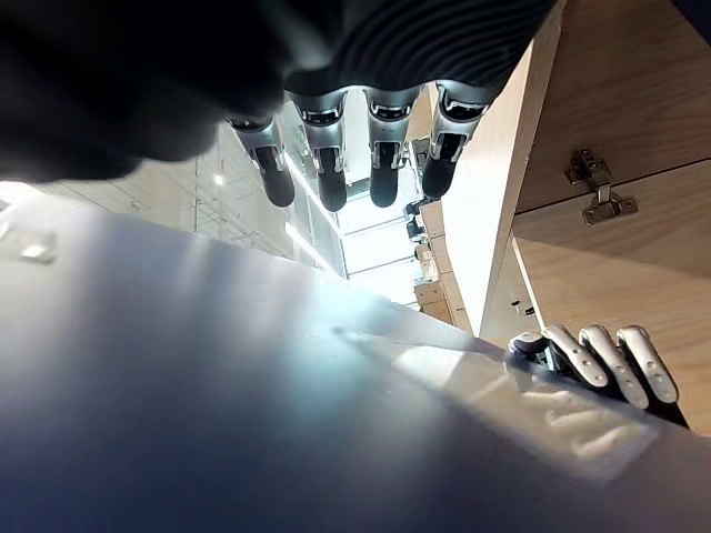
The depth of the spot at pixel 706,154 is 426 millimetres.
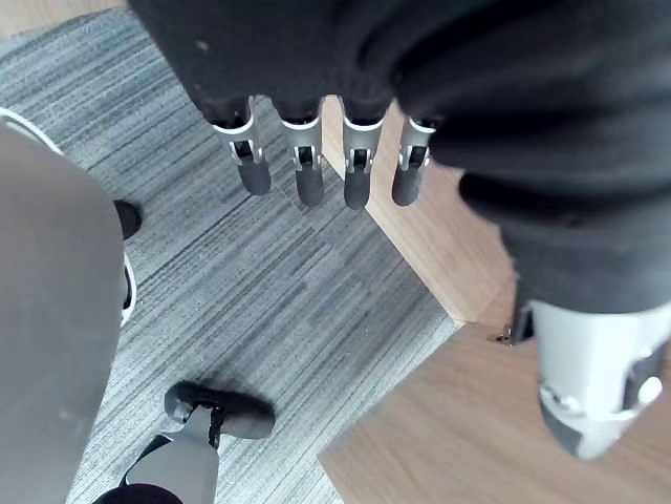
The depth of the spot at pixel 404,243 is 684 millimetres.
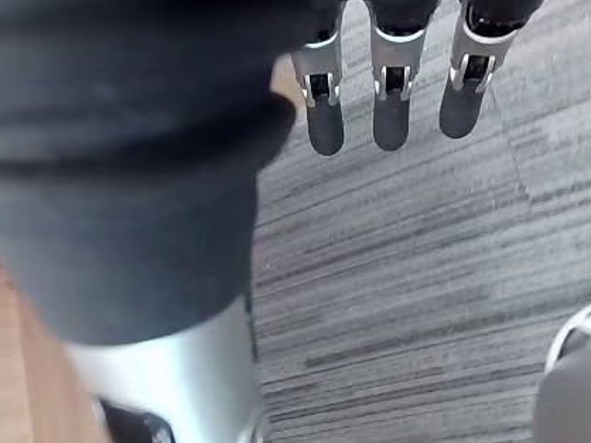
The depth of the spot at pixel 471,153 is 566 millimetres.
